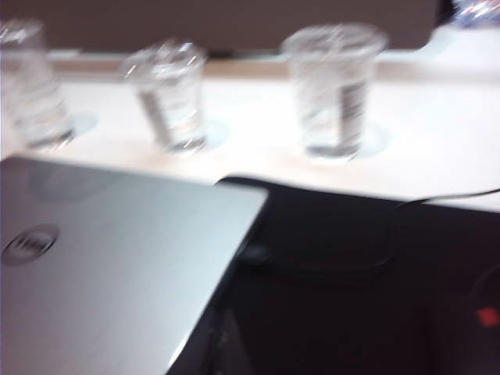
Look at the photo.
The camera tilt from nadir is 55°.
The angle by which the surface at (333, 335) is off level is 1°.
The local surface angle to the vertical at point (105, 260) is 89°.
